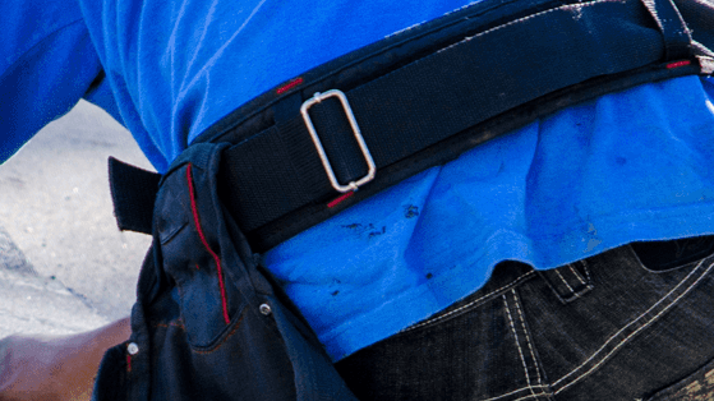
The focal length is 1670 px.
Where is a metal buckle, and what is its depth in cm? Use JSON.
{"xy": [355, 133], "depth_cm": 90.0}
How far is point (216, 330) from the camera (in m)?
0.94
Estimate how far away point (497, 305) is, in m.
0.91
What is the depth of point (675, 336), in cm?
90.9
